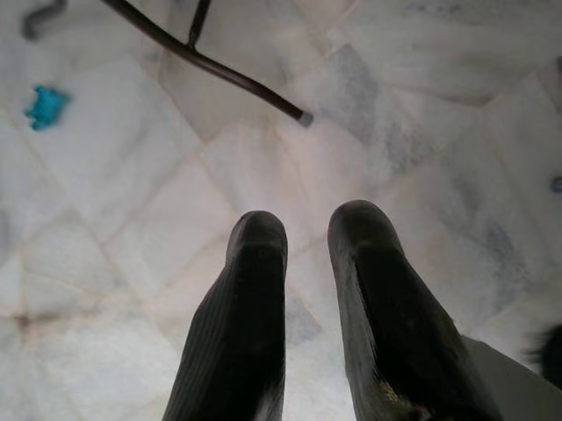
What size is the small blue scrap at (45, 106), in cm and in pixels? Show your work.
Real size ≈ 10.3 cm
Endpoints: (35, 130), (54, 89)
Size in pixels = √((54 − 35)² + (130 − 89)²) = 45 px
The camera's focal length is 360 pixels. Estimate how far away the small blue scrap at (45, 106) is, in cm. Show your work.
Distance from the camera = focal length × real size ÷ size in pixels = 360 × 10.3 ÷ 45 = 82.4 cm
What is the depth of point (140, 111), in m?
0.751
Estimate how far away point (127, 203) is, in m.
0.730
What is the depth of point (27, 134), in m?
0.809
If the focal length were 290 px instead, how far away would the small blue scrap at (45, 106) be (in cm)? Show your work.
Distance from the camera = focal length × real size ÷ size in pixels = 290 × 10.3 ÷ 45 = 66.4 cm
